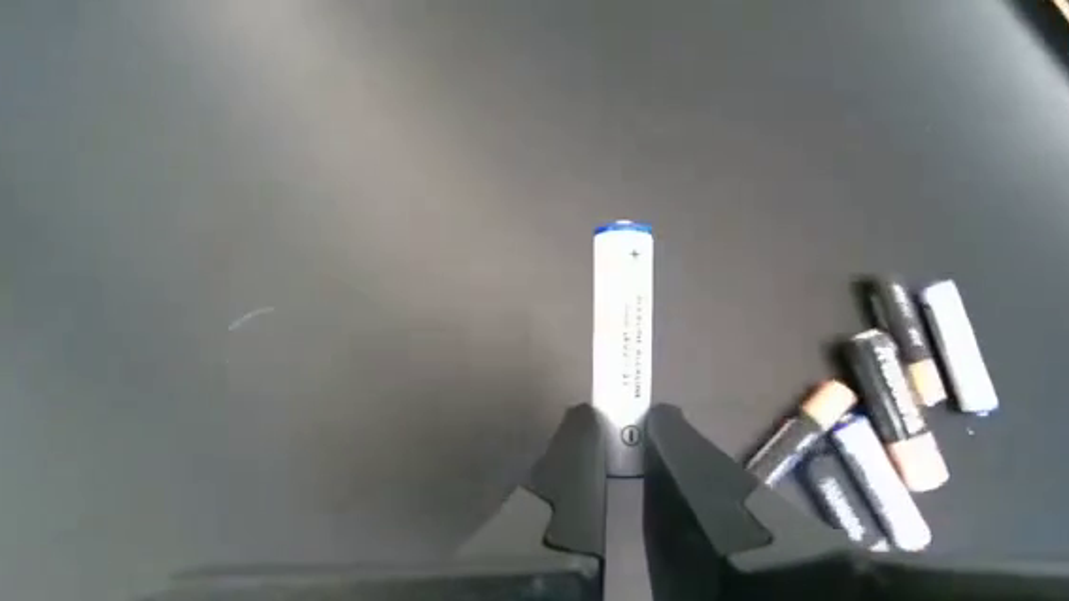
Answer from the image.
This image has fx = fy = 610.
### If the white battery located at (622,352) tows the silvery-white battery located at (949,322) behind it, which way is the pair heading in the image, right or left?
left

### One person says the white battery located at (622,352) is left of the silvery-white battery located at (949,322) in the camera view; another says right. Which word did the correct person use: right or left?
left

